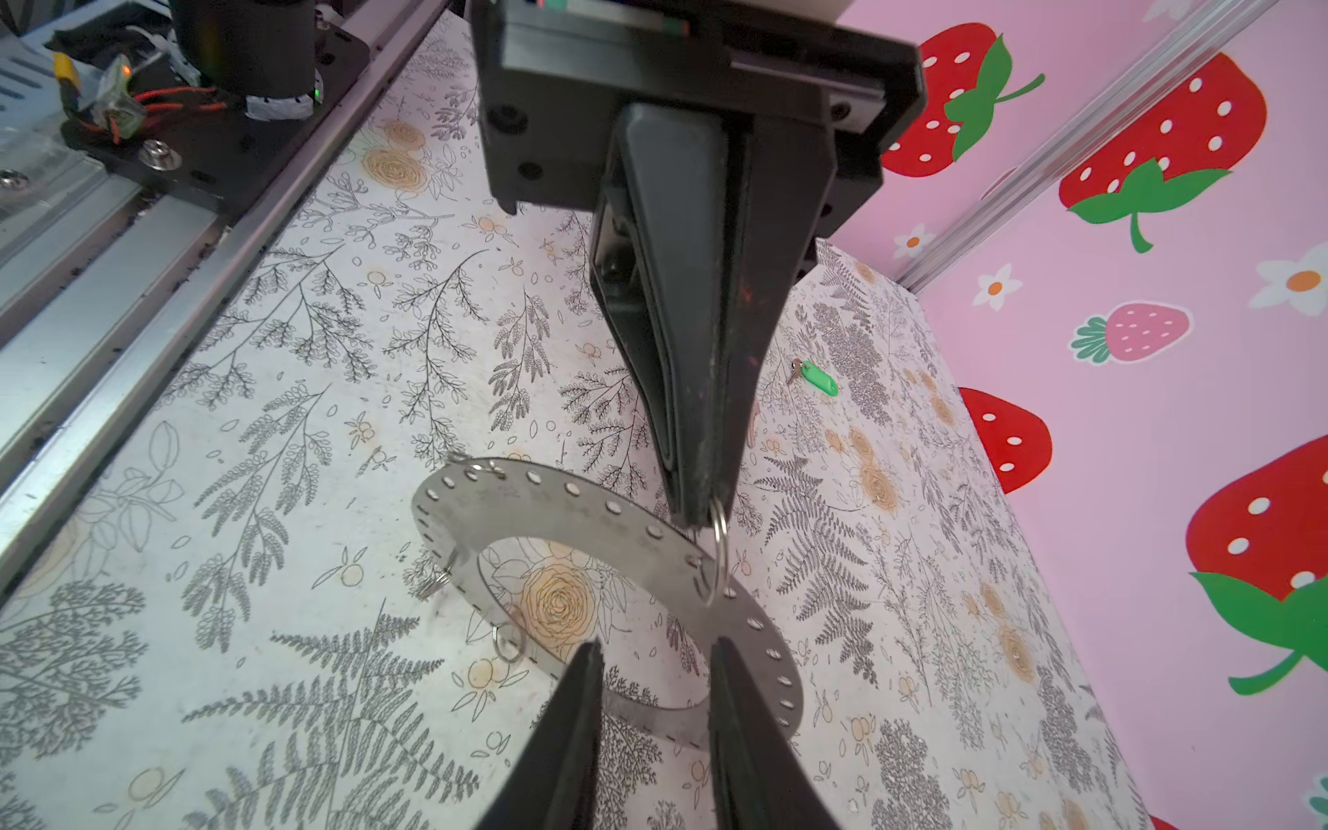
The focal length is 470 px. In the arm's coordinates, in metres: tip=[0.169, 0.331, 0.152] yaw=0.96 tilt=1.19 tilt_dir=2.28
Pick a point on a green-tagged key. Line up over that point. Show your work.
Green-tagged key: pixel (818, 378)
Going straight down, the gripper lands at: (469, 728)
Error right in the image ≈ 0.270 m
Error up in the image ≈ 0.278 m
Image right, in the arm's axes = (cos(yaw), sin(yaw)) = (cos(0.96), sin(0.96)) = (0.574, 0.819)
Image up, in the arm's axes = (-sin(yaw), cos(yaw)) = (-0.819, 0.574)
Move = error right × image right + error up × image up = 0.270 × (0.574, 0.819) + 0.278 × (-0.819, 0.574) = (-0.073, 0.381) m
Goal = tip + move = (0.169, 0.331) + (-0.073, 0.381) = (0.096, 0.712) m
Distance to move = √((-0.073)² + 0.381²) = 0.388 m
Lined up before moving (within 0.02 m)? 0.388 ≥ 0.02, so no
